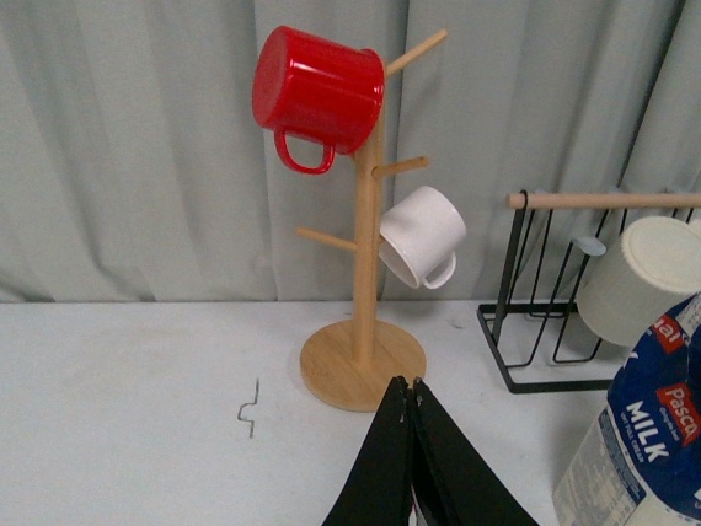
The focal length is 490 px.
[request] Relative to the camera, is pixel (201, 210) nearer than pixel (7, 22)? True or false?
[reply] False.
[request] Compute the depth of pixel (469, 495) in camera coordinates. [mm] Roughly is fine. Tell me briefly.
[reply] 66 mm or so.
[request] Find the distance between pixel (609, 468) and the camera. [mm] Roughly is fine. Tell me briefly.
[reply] Depth: 287 mm.
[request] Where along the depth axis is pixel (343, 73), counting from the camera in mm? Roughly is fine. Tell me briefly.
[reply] Roughly 317 mm from the viewpoint.
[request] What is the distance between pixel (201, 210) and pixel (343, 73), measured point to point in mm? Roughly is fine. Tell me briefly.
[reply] About 240 mm apart.
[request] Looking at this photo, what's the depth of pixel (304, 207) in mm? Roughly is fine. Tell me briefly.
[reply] It's roughly 489 mm from the lens.
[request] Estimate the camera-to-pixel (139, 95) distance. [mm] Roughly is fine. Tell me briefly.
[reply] Its depth is about 423 mm.
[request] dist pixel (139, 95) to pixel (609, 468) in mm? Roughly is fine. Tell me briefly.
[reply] About 449 mm apart.
